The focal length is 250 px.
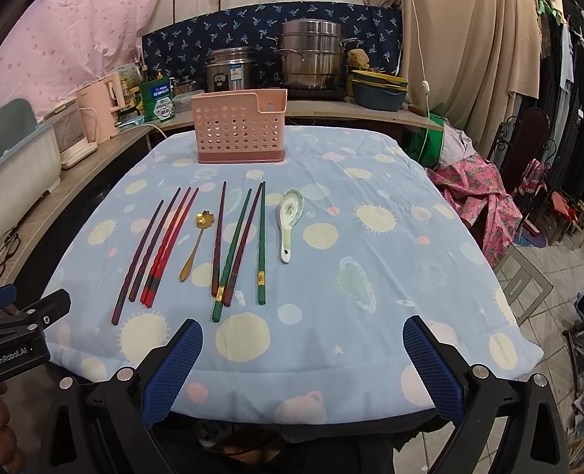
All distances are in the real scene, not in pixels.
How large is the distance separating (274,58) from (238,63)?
32.1 centimetres

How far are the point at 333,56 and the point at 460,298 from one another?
0.98 m

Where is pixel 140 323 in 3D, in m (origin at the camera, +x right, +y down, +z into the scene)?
(-0.165, 0.089, 0.219)

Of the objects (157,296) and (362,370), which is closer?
(362,370)

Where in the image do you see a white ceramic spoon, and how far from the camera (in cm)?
(289, 219), 33.9 cm

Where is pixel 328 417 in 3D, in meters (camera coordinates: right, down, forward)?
(0.028, 0.145, 0.158)

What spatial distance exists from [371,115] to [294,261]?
2.360 ft

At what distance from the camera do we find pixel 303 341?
0.692 feet

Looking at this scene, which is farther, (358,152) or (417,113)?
(417,113)

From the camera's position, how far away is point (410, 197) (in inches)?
15.39

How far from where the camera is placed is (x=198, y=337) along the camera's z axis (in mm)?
108

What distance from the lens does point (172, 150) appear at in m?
0.56

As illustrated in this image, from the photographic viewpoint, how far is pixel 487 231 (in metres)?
0.70

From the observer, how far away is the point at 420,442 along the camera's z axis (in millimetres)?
498

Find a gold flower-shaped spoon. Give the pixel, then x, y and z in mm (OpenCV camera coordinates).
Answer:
(204,219), at (-123, -26, 335)

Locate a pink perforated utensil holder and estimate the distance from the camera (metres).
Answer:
(240, 129), 0.440 metres

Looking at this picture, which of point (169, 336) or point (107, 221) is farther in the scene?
point (107, 221)

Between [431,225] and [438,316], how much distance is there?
164 millimetres

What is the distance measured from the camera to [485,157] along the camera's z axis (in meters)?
0.95

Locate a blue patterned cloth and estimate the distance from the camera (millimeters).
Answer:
[382, 263], 283 millimeters

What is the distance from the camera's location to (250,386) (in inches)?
6.96
